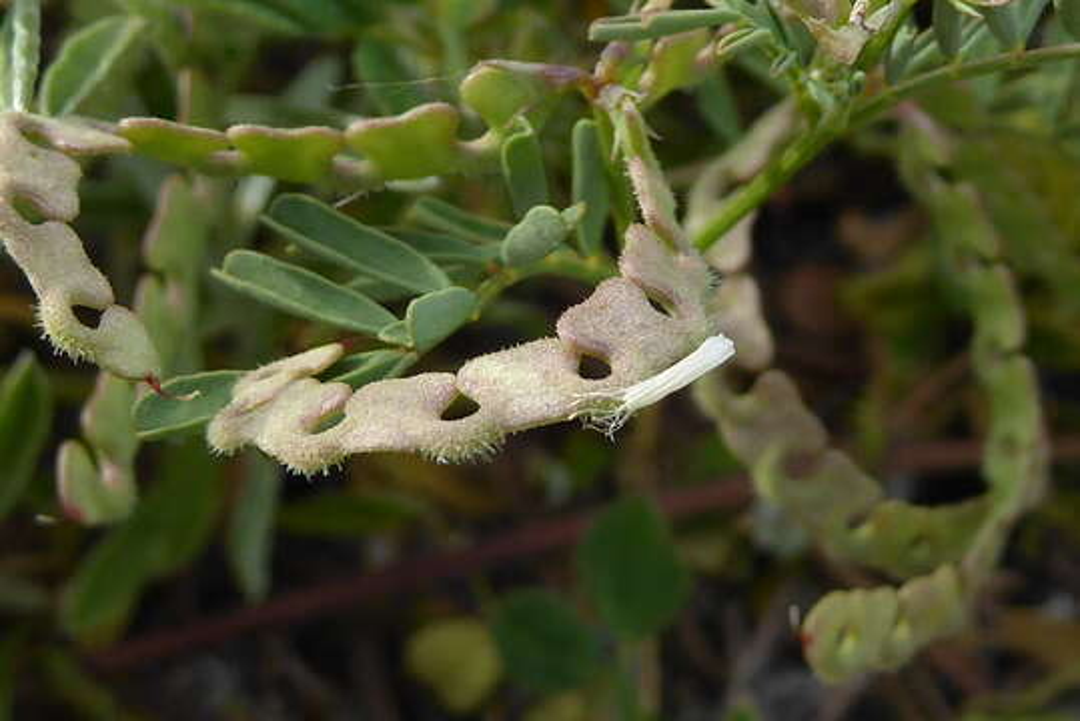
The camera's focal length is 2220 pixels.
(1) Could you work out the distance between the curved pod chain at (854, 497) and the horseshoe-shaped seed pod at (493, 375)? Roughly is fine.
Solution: 37 mm.
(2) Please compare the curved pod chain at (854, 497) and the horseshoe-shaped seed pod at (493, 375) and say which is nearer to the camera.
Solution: The horseshoe-shaped seed pod.
